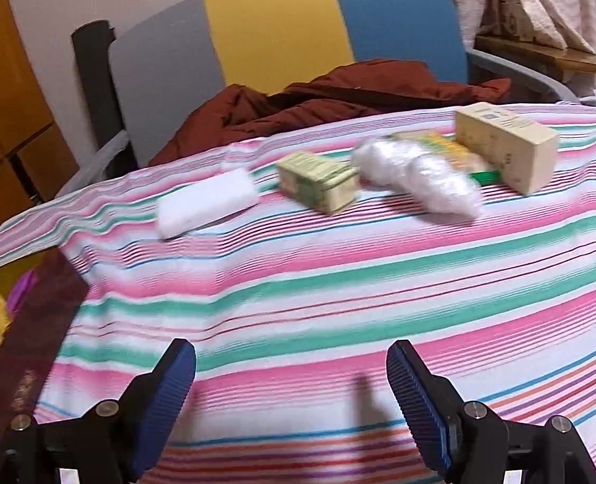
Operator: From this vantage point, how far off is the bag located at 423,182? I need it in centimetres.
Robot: 21.5 cm
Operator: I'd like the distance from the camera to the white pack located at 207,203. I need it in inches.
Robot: 11.1 in
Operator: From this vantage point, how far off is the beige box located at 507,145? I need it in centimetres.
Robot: 22.4 cm
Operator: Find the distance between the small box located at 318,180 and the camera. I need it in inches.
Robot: 9.5 in
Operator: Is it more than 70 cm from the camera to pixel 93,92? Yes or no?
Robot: Yes
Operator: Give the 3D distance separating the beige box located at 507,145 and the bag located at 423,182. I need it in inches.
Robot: 3.9 in
